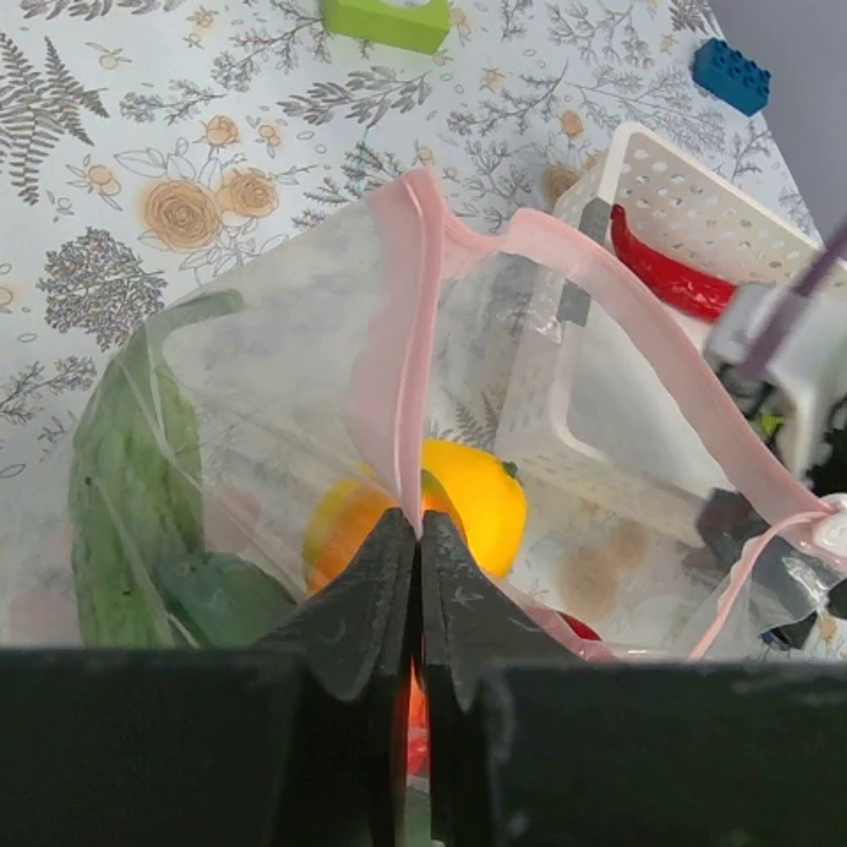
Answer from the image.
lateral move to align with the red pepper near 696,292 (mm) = 188 to the right
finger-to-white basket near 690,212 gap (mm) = 412
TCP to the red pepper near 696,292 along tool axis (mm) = 329
